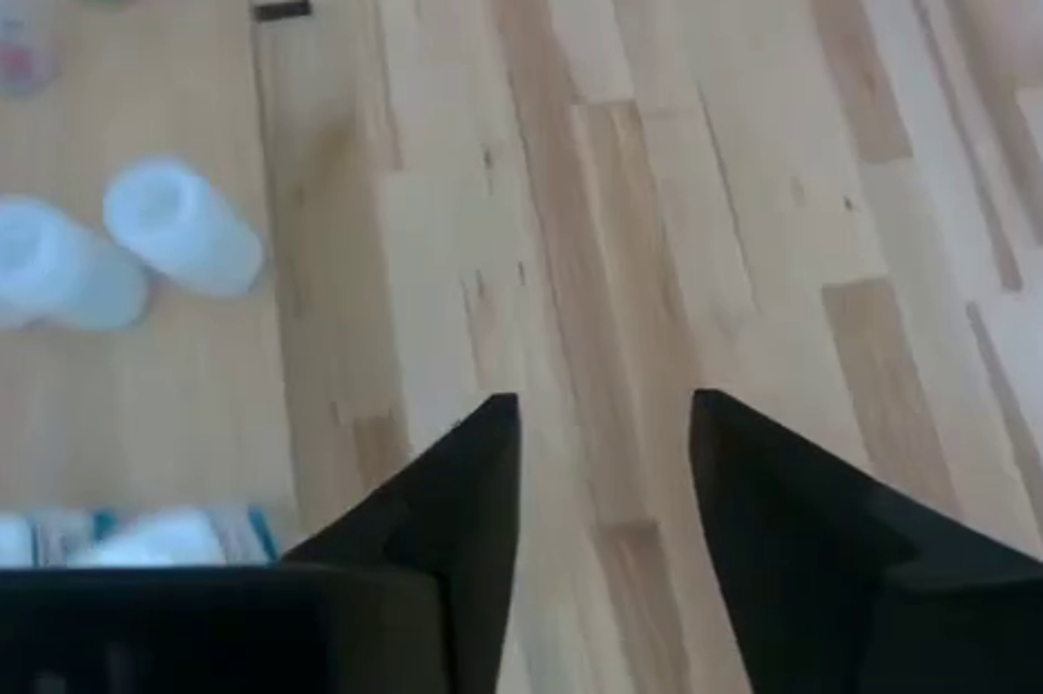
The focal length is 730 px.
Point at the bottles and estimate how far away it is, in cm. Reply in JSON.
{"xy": [175, 226], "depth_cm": 23.9}
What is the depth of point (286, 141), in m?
0.473
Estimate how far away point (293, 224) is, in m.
0.457
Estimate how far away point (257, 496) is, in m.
0.268
